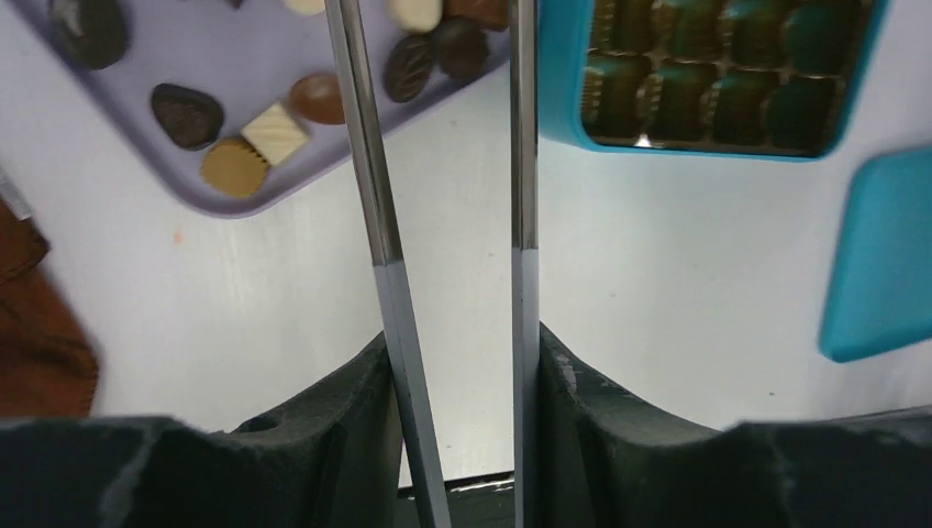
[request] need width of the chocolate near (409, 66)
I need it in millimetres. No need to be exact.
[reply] 22
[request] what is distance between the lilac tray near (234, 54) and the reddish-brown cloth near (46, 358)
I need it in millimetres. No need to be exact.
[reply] 190
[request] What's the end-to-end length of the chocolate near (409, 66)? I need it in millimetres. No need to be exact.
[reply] 34
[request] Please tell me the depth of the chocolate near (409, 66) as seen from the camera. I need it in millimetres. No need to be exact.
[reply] 243
